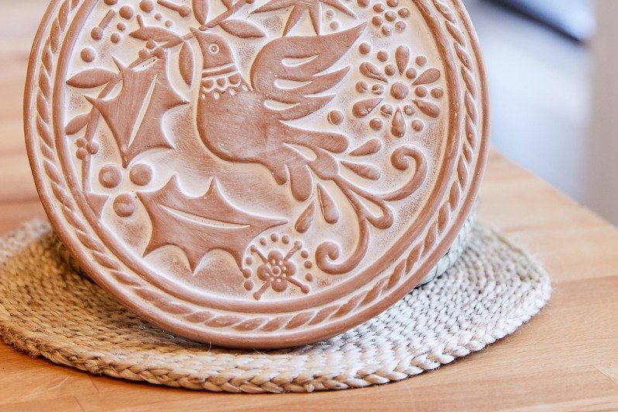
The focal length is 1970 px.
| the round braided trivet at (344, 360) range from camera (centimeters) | 86.3 |
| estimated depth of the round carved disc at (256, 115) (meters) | 0.887 |
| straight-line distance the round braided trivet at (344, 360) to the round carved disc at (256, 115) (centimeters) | 11.5 |
